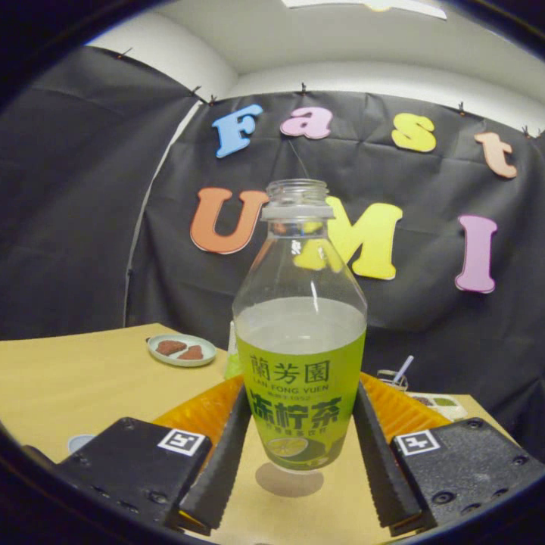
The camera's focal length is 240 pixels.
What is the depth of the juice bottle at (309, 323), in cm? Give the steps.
Physical span ~ 5.5 cm
Opposite edges: (236, 333), (366, 316)
Apparent span = sqrt((366 - 236)**2 + (333 - 316)**2) = 131 px
Depth = focal length * physical span / apparent span = 240 * 5.5 / 131 = 10.1 cm
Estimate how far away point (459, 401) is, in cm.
50.8
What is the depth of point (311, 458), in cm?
10.6
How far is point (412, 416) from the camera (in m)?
0.082
